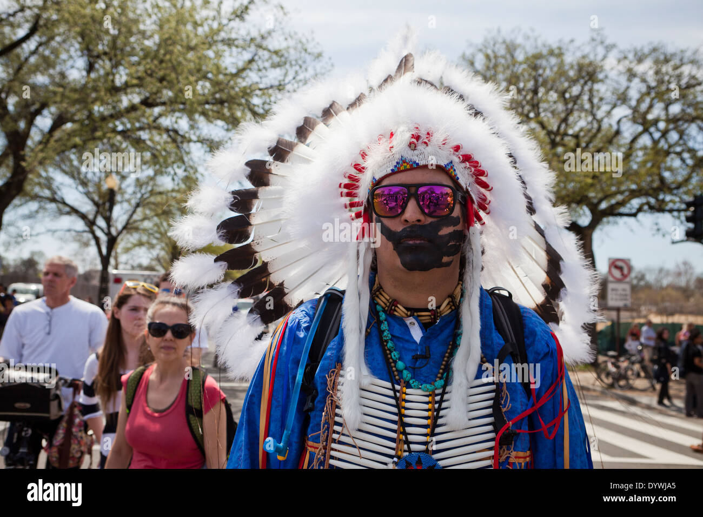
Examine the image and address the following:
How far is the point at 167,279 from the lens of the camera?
3984 millimetres

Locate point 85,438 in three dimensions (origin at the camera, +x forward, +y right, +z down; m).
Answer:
(4.06, -1.93, 1.31)

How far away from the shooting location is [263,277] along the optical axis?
2.39m

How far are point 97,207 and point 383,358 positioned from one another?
28.7 m

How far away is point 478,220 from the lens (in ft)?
7.29

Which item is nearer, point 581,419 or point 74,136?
point 581,419

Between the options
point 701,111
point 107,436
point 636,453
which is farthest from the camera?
point 701,111

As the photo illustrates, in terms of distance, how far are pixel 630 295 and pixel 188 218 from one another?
14087mm

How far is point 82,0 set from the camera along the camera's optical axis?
12.1 meters

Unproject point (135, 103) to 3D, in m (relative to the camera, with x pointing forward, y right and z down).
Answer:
(12.70, -4.91, -3.52)

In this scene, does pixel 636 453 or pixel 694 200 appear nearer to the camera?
pixel 636 453

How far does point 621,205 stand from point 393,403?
1817cm

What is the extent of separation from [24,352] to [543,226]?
4280mm

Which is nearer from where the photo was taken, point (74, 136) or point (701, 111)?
point (74, 136)

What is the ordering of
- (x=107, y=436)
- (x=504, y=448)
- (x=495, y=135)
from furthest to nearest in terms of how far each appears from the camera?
(x=107, y=436)
(x=495, y=135)
(x=504, y=448)

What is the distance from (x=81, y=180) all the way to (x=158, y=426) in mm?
26031

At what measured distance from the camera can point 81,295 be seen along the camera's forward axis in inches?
1410

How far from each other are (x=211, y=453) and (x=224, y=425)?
0.47 feet

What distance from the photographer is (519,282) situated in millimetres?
2457

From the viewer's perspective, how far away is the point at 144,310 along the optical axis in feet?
13.3

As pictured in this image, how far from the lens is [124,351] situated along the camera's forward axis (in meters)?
3.93

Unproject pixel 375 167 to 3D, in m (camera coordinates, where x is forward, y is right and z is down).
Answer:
(2.09, 0.09, -0.34)

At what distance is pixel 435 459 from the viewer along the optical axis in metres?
1.86
